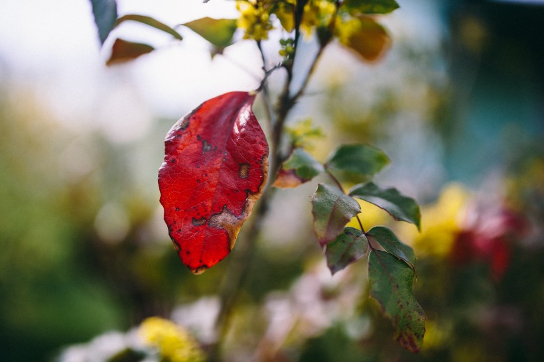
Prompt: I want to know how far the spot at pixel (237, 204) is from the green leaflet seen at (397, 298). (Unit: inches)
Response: 2.6

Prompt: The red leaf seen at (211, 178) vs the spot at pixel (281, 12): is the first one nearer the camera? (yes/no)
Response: yes

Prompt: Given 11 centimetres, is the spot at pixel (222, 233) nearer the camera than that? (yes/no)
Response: no

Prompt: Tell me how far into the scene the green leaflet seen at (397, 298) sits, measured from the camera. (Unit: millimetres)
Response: 148

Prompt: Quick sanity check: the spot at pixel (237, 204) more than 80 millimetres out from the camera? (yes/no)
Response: yes

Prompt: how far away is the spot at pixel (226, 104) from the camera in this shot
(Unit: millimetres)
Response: 168

